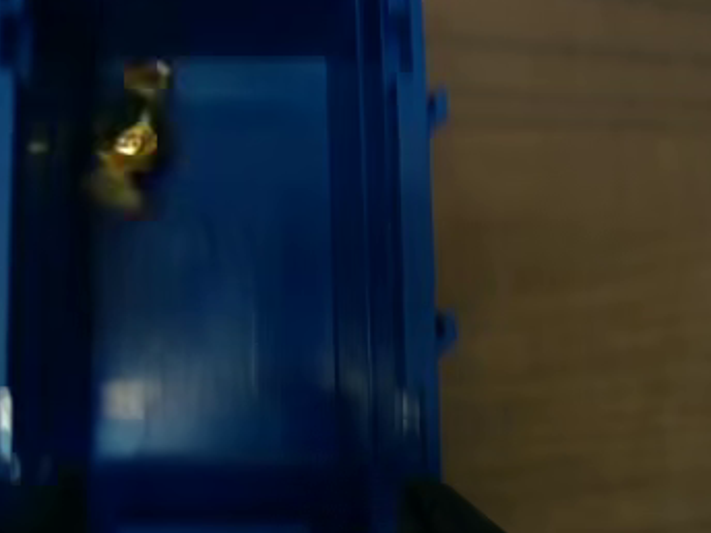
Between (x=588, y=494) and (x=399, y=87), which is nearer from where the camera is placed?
(x=399, y=87)

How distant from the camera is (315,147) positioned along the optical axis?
0.758 feet

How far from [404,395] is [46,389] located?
87 mm

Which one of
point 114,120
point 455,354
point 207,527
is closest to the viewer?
point 207,527

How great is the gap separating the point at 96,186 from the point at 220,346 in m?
0.066

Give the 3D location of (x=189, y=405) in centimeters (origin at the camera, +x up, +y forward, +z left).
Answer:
(-4.5, 21.1, 5.3)

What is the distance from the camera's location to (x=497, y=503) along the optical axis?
238 millimetres

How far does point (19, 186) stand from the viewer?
140 mm

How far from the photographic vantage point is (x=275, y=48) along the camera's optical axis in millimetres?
224

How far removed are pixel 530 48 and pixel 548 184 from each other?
52 millimetres

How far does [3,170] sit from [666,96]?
24.1 centimetres

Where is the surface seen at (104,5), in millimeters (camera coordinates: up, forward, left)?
(75, 186, 72)

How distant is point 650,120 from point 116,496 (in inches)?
9.17

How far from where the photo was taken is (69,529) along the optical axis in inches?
3.31

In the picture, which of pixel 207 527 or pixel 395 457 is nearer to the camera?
pixel 395 457

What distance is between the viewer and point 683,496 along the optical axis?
0.833 feet

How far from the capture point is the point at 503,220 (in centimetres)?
25.3

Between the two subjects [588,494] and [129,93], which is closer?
[129,93]

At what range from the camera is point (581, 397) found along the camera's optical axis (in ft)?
0.821

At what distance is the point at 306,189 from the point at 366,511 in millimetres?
105

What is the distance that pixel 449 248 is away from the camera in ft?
0.810

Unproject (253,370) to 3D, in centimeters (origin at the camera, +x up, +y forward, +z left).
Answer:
(-3.4, 21.7, 3.4)

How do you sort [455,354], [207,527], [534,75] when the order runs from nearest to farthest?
[207,527] → [455,354] → [534,75]
